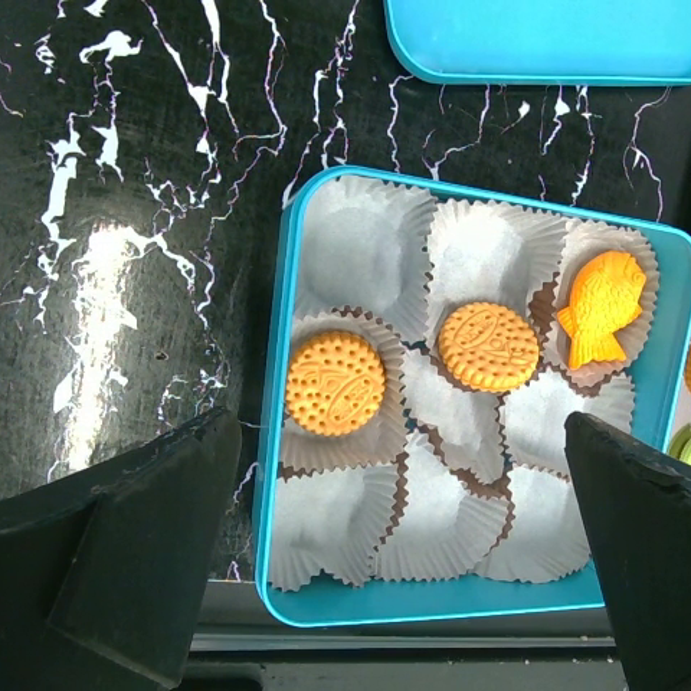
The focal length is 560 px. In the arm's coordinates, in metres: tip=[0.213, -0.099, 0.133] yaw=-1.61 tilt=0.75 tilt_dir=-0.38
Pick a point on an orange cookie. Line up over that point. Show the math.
Orange cookie: pixel (334, 385)
Where the gripper would land: (334, 353)
Offset right in the picture ≈ 0.001 m
Offset up in the picture ≈ -0.015 m
Picture right, in the arm's axes = (cos(yaw), sin(yaw)) = (cos(-1.61), sin(-1.61)) = (-0.039, -0.999)
Picture up, in the arm's axes = (-sin(yaw), cos(yaw)) = (0.999, -0.039)
Move = offset right × picture right + offset up × picture up = 0.001 × (-0.039, -0.999) + (-0.015) × (0.999, -0.039) = (-0.015, 0.000) m
Target = tip + move = (0.213, -0.099) + (-0.015, 0.000) = (0.198, -0.099) m
Length of the move = √((-0.015)² + 0.000²) = 0.015 m
Lined up already (within 0.02 m)? 0.015 < 0.02, so yes
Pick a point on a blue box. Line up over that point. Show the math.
Blue box: pixel (326, 603)
Where the gripper would land: (334, 353)
Offset right in the picture ≈ -0.009 m
Offset up in the picture ≈ -0.106 m
Picture right, in the arm's axes = (cos(yaw), sin(yaw)) = (cos(-1.61), sin(-1.61)) = (-0.039, -0.999)
Picture up, in the arm's axes = (-sin(yaw), cos(yaw)) = (0.999, -0.039)
Move = offset right × picture right + offset up × picture up = -0.009 × (-0.039, -0.999) + (-0.106) × (0.999, -0.039) = (-0.106, 0.013) m
Target = tip + move = (0.213, -0.099) + (-0.106, 0.013) = (0.107, -0.086) m
Length of the move = √((-0.106)² + 0.013²) = 0.107 m
Lined up already (within 0.02 m)? 0.107 ≥ 0.02, so no
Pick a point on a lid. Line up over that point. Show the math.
Lid: pixel (459, 42)
Where the gripper would land: (334, 353)
Offset right in the picture ≈ 0.061 m
Offset up in the picture ≈ 0.141 m
Picture right, in the arm's axes = (cos(yaw), sin(yaw)) = (cos(-1.61), sin(-1.61)) = (-0.039, -0.999)
Picture up, in the arm's axes = (-sin(yaw), cos(yaw)) = (0.999, -0.039)
Move = offset right × picture right + offset up × picture up = 0.061 × (-0.039, -0.999) + 0.141 × (0.999, -0.039) = (0.138, -0.066) m
Target = tip + move = (0.213, -0.099) + (0.138, -0.066) = (0.351, -0.165) m
Length of the move = √(0.138² + (-0.066)²) = 0.153 m
Lined up already (within 0.02 m)? 0.153 ≥ 0.02, so no
